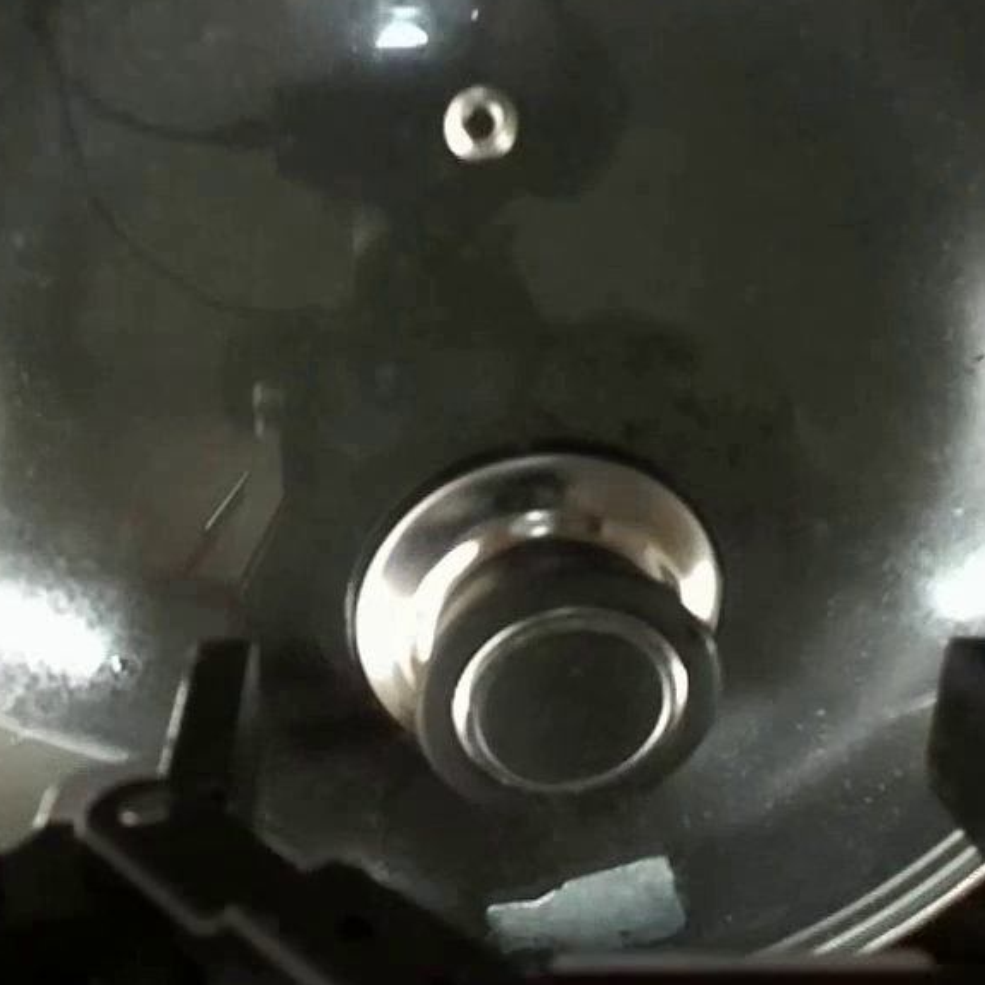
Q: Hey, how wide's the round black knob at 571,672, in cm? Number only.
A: 4.3
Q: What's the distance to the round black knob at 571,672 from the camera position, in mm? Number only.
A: 181
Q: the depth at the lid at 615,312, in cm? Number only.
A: 19.2
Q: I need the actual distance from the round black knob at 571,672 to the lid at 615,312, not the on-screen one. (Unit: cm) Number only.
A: 5.6
